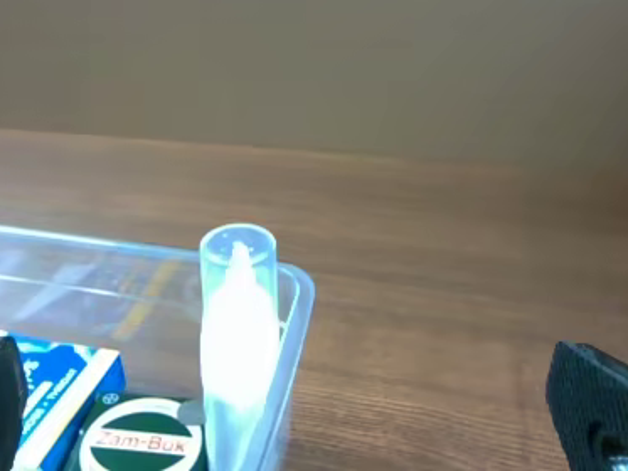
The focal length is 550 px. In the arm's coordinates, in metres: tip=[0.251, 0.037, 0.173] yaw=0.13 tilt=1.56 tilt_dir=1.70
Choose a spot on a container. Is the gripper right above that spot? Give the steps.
Container: pixel (88, 291)
Spot straight below the gripper: below the picture
Error right in the picture: about -0.122 m
Error up in the picture: about 0.178 m
Picture right, in the arm's axes = (cos(yaw), sin(yaw)) = (cos(0.13), sin(0.13)) = (0.992, 0.130)
Picture up, in the arm's axes = (-sin(yaw), cos(yaw)) = (-0.130, 0.992)
Move = error right * picture right + error up * picture up = -0.122 * (0.992, 0.130) + 0.178 * (-0.130, 0.992) = (-0.144, 0.161) m
New position = tip + move = (0.251, 0.037) + (-0.144, 0.161) = (0.107, 0.198) m
Distance to move = sqrt((-0.144)^2 + 0.161^2) = 0.216 m
Lined up (within 0.02 m)? 0.216 >= 0.02, so no
